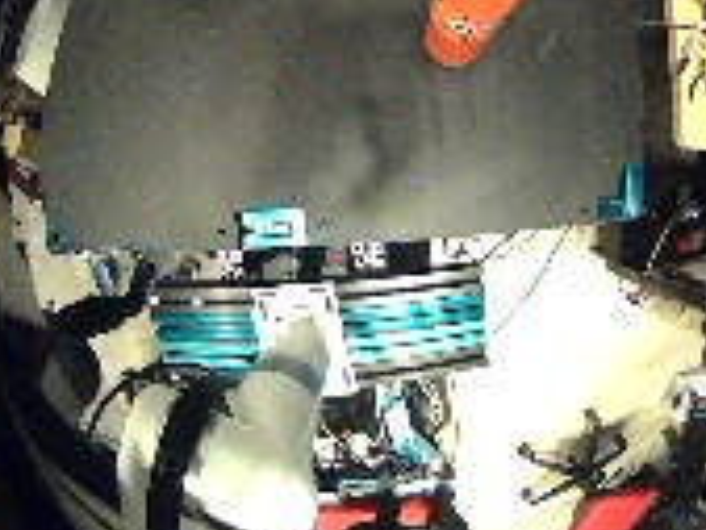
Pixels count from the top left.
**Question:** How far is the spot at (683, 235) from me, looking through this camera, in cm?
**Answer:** Its depth is about 87 centimetres.

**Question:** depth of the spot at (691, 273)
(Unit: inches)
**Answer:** 36 inches.

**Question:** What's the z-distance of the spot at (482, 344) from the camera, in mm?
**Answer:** The camera is 569 millimetres from the spot at (482, 344).

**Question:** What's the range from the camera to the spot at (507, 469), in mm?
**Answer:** About 1551 millimetres.

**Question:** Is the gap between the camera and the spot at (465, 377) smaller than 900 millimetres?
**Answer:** No.

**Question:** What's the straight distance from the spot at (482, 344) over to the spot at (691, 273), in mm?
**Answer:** ~1316 millimetres

